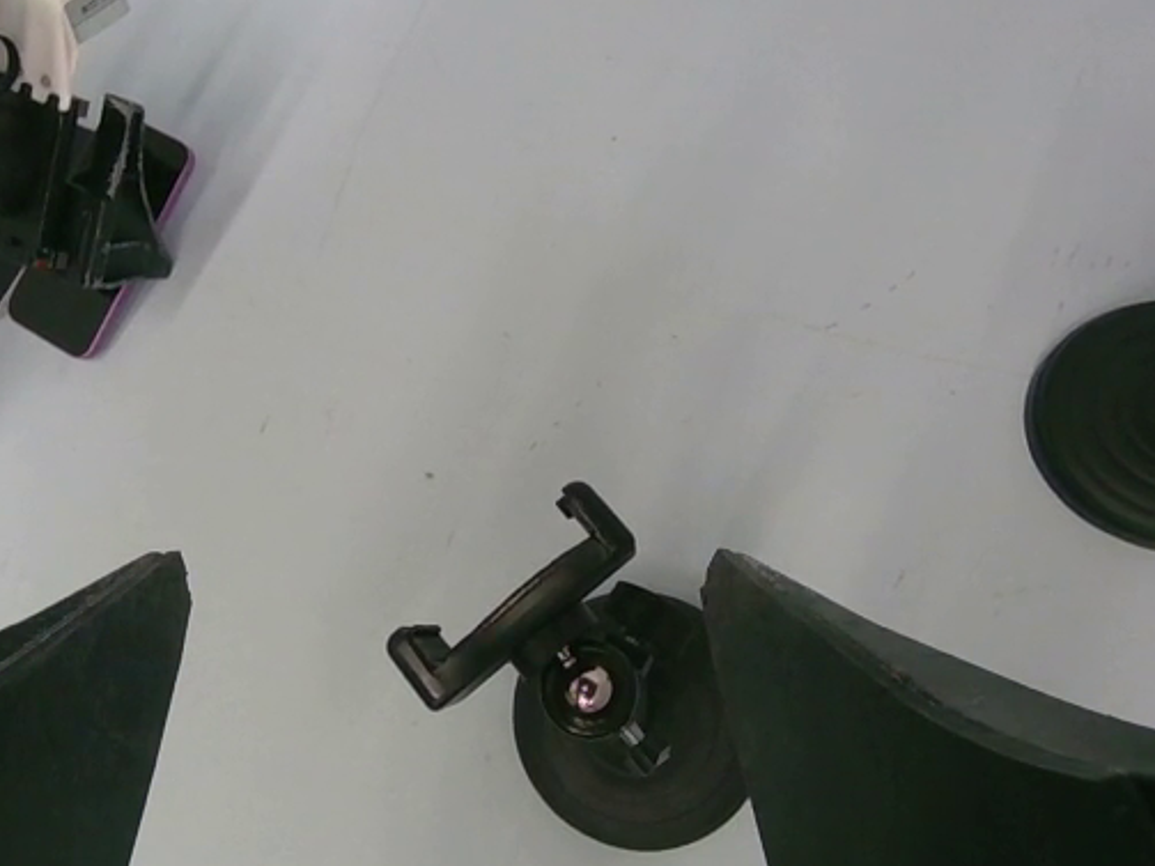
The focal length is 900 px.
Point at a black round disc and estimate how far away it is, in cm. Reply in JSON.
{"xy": [1112, 426], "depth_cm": 37.6}
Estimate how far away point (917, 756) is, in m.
0.081
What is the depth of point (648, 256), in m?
0.475
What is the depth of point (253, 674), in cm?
46.7
